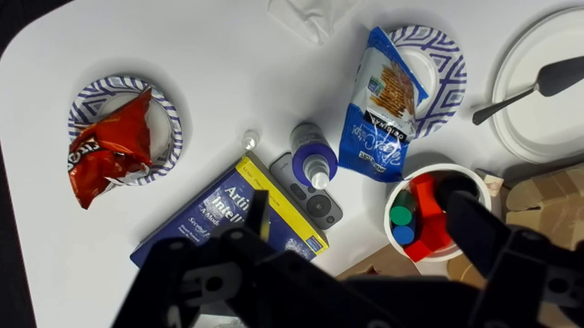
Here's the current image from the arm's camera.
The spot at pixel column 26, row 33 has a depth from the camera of 44.0cm.
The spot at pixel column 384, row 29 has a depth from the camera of 45.7cm.
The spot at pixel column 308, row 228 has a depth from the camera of 49.2cm.
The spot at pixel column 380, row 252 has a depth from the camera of 55.9cm.
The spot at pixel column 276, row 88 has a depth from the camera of 47.4cm.
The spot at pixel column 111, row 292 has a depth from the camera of 56.8cm.
